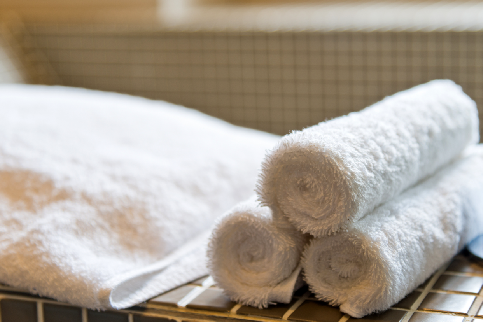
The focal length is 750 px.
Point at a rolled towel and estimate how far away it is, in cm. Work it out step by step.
Location: (367, 155)
Endpoints: (263, 203), (475, 105)
Span in pixels = sqrt((475 - 263)^2 + (203 - 105)^2) = 234 px
Actual span: about 20.5 cm
Distance from the camera = focal length * actual span / span in pixels = 750 * 20.5 / 234 = 65.7 cm
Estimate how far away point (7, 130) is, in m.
0.945
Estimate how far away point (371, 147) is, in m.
0.656
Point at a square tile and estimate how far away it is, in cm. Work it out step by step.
Location: (447, 302)
Endpoints: (421, 303), (472, 302)
Span in pixels = sqrt((472 - 421)^2 + (303 - 302)^2) = 51 px
Actual span: about 4.7 cm
Distance from the camera = focal length * actual span / span in pixels = 750 * 4.7 / 51 = 69.1 cm
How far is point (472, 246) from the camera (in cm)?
79.8
